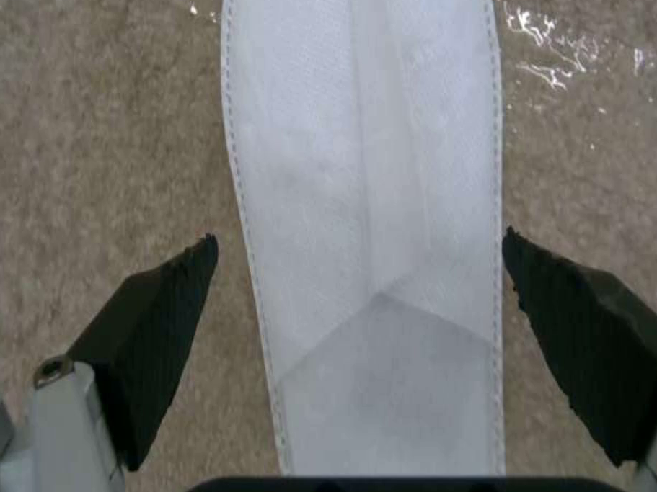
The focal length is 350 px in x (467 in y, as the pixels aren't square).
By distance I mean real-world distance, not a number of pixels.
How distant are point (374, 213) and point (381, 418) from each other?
2.52 inches

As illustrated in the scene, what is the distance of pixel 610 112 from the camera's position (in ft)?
0.447

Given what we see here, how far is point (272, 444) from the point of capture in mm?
153

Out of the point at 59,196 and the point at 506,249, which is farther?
the point at 59,196

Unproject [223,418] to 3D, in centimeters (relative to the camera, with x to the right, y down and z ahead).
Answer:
(-4.7, 5.8, 15.6)

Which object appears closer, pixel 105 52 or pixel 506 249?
pixel 506 249

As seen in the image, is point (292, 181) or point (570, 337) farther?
point (292, 181)

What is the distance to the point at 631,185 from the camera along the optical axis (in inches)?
5.33

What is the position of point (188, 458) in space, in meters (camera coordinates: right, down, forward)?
(-0.063, 0.072, 0.158)

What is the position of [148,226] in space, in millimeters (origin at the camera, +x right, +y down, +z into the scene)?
(-82, -7, 160)

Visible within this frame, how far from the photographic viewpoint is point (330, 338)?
14.8 centimetres

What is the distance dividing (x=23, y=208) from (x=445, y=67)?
0.198 meters

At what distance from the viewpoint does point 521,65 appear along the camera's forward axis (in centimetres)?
14.0

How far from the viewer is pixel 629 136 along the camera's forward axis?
13.5 cm

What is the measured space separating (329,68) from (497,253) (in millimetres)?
89

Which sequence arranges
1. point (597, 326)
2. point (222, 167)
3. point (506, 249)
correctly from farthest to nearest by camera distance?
1. point (222, 167)
2. point (506, 249)
3. point (597, 326)

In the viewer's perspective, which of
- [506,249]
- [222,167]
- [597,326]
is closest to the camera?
[597,326]

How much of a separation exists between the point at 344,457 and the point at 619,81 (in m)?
0.159

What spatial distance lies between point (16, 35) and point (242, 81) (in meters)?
0.115

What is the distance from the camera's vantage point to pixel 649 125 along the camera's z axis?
135 millimetres

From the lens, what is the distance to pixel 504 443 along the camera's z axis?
0.140 m

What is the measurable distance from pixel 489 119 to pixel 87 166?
179mm

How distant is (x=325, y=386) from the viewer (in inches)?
5.84
